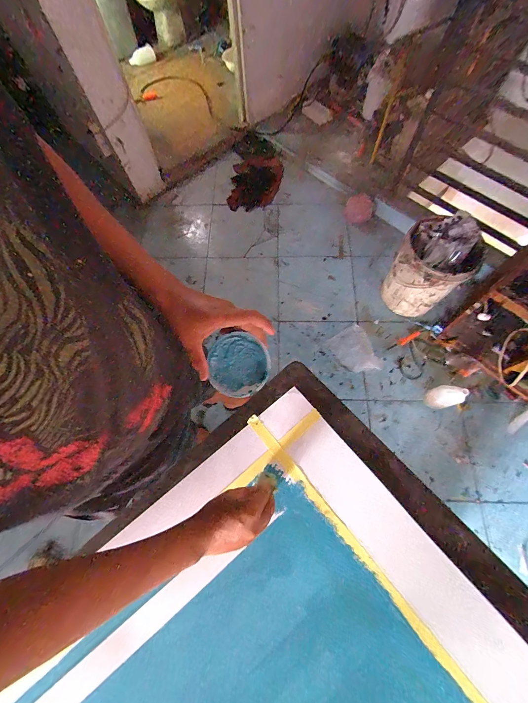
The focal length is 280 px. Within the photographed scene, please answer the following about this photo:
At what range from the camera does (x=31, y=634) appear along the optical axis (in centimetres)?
26.7

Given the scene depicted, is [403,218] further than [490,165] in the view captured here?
Yes

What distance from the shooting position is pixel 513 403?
1.19 m

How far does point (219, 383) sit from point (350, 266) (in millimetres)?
1309

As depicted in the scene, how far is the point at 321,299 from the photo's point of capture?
1.47m

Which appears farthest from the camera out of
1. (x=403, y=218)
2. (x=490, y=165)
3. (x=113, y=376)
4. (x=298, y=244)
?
(x=298, y=244)

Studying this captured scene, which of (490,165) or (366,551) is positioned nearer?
(366,551)

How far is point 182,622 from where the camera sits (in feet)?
1.44

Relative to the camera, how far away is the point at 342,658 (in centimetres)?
41.1

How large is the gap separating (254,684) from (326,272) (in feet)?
4.86

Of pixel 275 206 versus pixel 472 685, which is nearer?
pixel 472 685

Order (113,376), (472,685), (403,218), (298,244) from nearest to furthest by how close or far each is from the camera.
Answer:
(113,376) → (472,685) → (403,218) → (298,244)

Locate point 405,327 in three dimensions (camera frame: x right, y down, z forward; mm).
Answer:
(678, -115, 1357)

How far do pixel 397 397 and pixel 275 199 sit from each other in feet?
4.61

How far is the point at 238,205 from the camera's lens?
1753mm

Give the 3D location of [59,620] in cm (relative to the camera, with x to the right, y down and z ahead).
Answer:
(-20.4, 26.9, 28.4)

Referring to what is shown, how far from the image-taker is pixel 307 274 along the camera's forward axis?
155.1 centimetres

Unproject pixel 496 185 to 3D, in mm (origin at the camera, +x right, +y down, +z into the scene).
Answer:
(972, -696, 1184)

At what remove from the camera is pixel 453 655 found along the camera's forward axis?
1.288 ft

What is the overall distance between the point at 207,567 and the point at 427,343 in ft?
4.21

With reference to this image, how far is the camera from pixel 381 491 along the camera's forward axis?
1.576ft

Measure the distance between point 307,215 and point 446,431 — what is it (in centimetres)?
134.5
